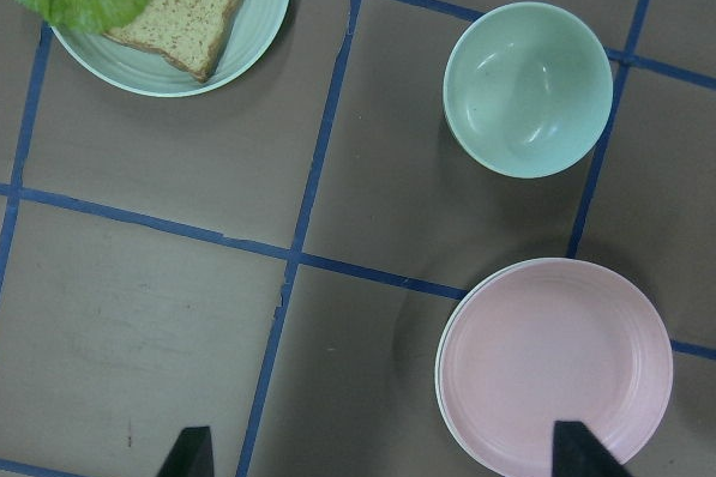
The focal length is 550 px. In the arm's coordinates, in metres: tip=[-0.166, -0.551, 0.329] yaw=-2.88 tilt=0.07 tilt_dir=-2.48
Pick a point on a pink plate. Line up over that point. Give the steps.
Pink plate: at (554, 339)
Spot straight below the gripper: (327, 272)
Offset right in the image ≈ 0.204 m
Offset up in the image ≈ -0.064 m
Image right, in the arm's axes = (cos(yaw), sin(yaw)) = (cos(-2.88), sin(-2.88)) = (-0.966, -0.259)
Image up, in the arm's axes = (-sin(yaw), cos(yaw)) = (0.259, -0.966)
Move = offset right × image right + offset up × image up = 0.204 × (-0.966, -0.259) + (-0.064) × (0.259, -0.966) = (-0.214, 0.009) m
New position = tip + move = (-0.166, -0.551) + (-0.214, 0.009) = (-0.380, -0.542) m
Distance to move = √((-0.214)² + 0.009²) = 0.214 m
Lined up before the move (within 0.02 m)? 0.214 ≥ 0.02, so no
